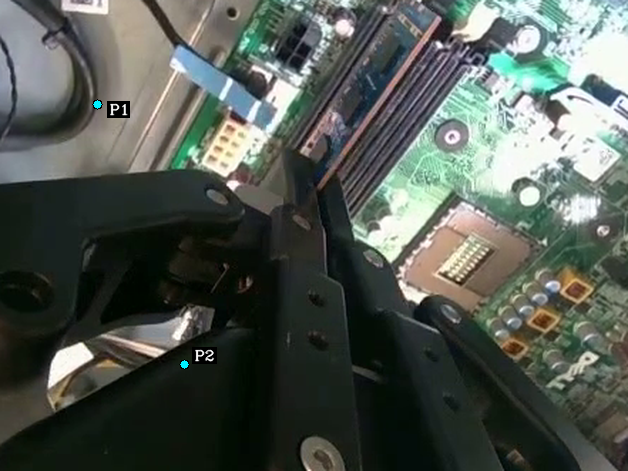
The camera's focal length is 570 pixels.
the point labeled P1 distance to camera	20 centimeters
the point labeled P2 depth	8 centimeters
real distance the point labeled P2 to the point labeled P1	15 centimeters
